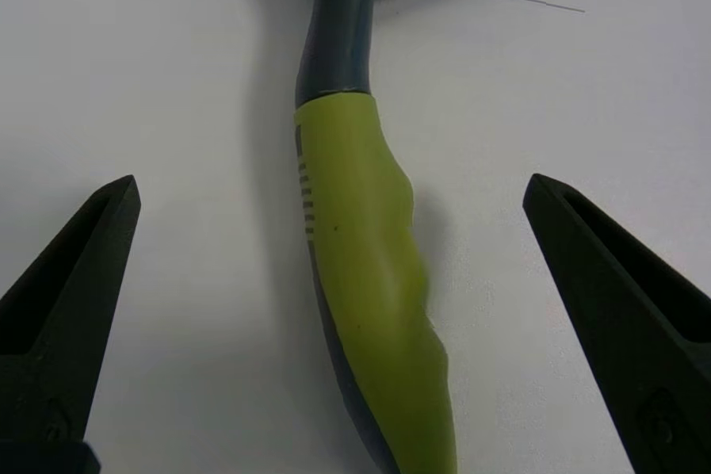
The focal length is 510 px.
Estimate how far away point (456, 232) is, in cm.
15.8
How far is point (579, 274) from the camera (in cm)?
9.9
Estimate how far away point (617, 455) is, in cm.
14.9
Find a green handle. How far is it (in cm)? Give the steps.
Pixel: (357, 189)
Edge pixels: (324, 301), (425, 280)
Apparent size = √((425 - 324)² + (301 - 280)²) = 103 px
True size ≈ 2.7 cm
Depth = focal length · true size / apparent size = 510 · 2.7 / 103 = 13.4 cm
